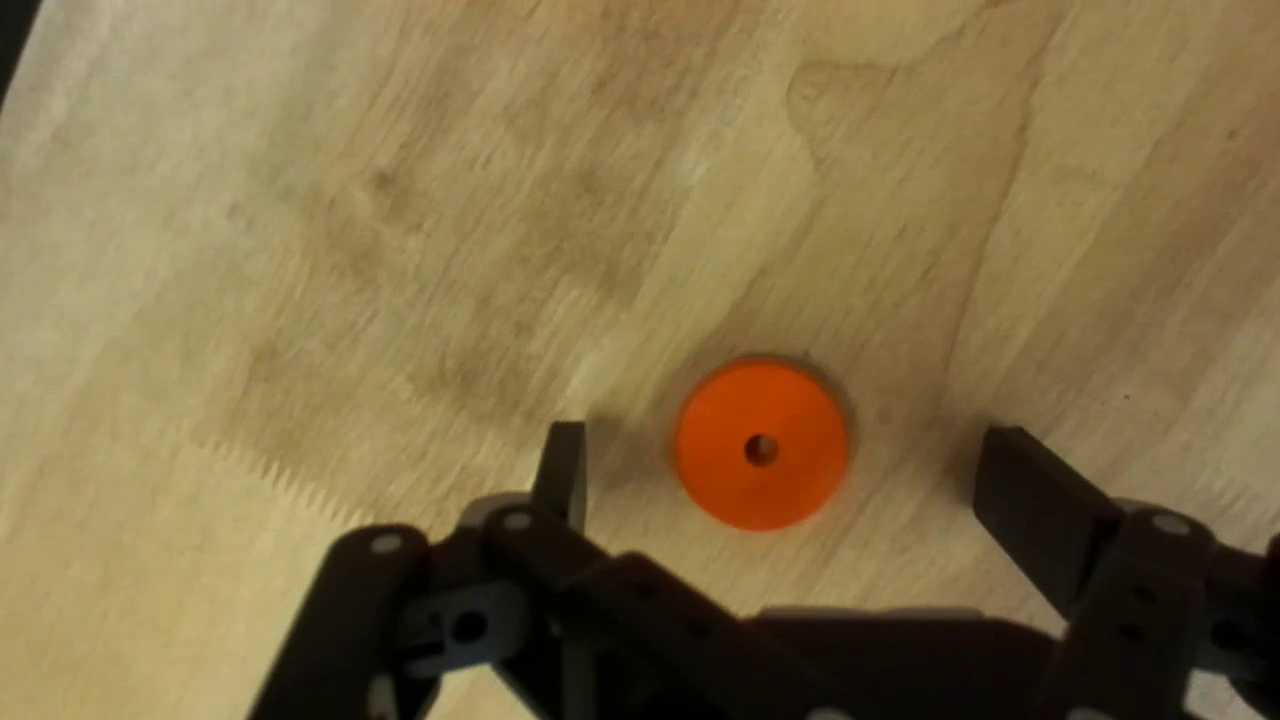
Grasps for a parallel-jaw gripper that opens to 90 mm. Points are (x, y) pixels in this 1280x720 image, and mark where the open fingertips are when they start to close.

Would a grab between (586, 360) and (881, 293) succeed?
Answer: No

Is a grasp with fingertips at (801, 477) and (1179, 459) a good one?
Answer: No

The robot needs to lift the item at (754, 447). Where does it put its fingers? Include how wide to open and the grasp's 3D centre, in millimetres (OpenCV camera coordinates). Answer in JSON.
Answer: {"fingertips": [[629, 474], [886, 403]], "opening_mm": 58, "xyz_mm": [25, 17, 161]}

